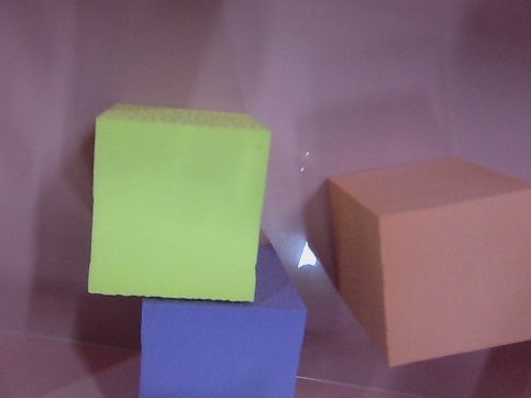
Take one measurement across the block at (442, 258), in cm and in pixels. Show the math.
Real span ≈ 8.3 cm
Opposite edges: (426, 162), (458, 352)
Span in pixels = √((458 − 426)² + (352 − 162)²) = 193 px
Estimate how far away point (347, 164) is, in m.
0.246
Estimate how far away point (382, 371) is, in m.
0.265
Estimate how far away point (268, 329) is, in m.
0.190
